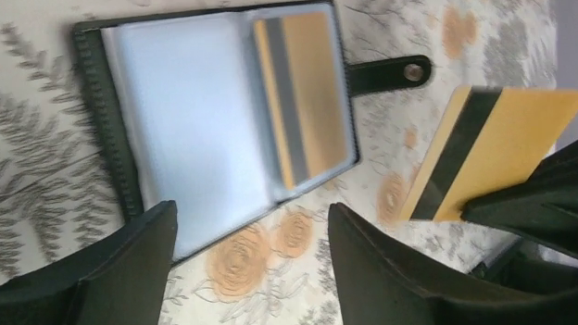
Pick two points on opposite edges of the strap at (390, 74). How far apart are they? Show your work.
Actual size: about 1.9 cm
Opposite edges: (388, 59), (392, 90)
Apparent size = sqrt((392 - 388)^2 + (90 - 59)^2) = 31 px
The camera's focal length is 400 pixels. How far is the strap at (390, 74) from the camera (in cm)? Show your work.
Depth = focal length * actual size / apparent size = 400 * 1.9 / 31 = 24.5 cm
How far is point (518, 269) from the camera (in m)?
0.45
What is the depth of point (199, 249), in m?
0.18
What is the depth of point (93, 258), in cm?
8.9
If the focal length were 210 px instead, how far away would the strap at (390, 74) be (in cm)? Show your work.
Depth = focal length * actual size / apparent size = 210 * 1.9 / 31 = 12.9 cm
